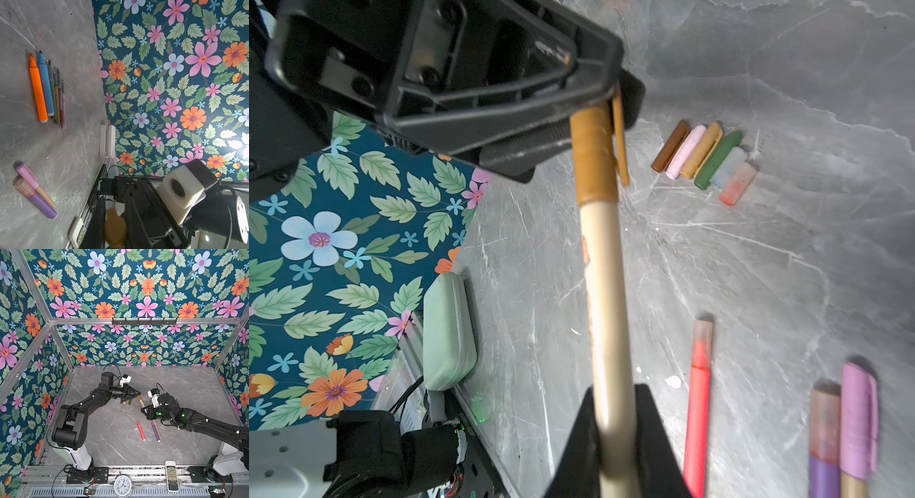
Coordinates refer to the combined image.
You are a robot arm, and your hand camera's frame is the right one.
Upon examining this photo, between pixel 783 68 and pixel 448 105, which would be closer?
pixel 448 105

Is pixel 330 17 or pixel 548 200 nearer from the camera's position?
pixel 330 17

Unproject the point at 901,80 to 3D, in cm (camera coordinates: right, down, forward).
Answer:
(23.8, -11.9, 17.7)

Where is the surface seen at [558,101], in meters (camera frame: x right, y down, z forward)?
(-0.006, -0.042, 0.085)

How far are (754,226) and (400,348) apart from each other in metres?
0.700

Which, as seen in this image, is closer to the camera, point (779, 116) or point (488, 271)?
point (779, 116)

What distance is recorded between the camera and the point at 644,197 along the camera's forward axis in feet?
1.016

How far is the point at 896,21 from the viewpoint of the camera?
0.612 feet

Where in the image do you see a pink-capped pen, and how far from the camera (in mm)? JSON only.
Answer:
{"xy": [856, 413], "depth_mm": 152}

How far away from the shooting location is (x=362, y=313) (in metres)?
0.595

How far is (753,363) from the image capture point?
0.204 metres

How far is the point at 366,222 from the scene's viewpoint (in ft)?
1.830

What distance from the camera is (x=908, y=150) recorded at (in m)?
0.167

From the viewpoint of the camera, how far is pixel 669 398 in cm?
24.0

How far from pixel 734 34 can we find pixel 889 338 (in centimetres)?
30.4

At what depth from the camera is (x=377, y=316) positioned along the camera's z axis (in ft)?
2.007

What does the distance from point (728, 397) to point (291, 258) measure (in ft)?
2.167

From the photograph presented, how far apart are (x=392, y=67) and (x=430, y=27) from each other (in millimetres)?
23
